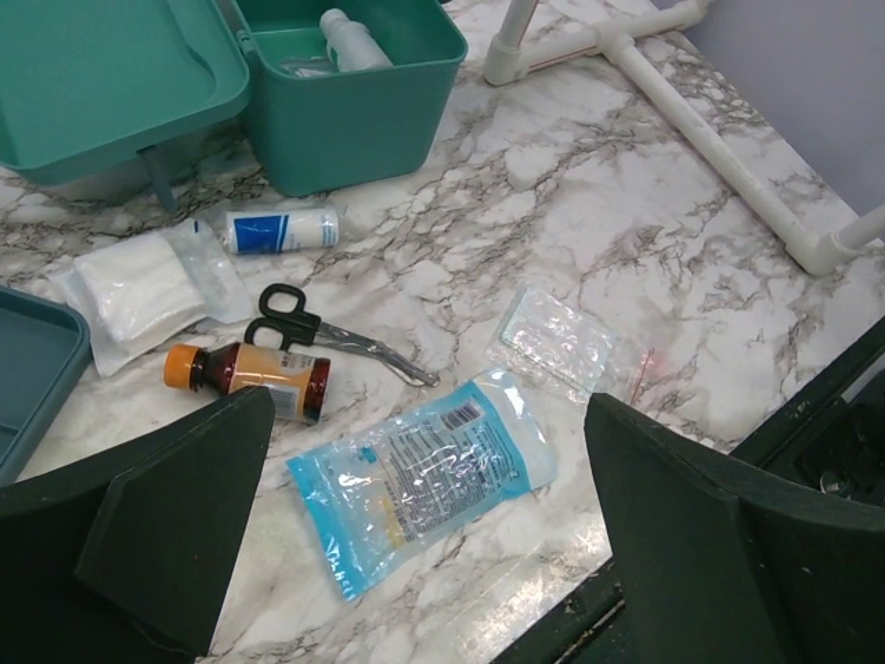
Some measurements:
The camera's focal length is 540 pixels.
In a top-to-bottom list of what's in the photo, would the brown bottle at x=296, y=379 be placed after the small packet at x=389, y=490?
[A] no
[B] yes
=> [A]
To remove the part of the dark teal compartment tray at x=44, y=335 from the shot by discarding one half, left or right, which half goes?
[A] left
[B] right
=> [A]
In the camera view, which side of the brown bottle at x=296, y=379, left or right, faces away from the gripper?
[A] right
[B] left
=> [B]
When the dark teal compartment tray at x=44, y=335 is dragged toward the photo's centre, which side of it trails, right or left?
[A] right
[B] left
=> [B]
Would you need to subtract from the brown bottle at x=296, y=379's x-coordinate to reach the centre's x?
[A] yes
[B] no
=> [B]
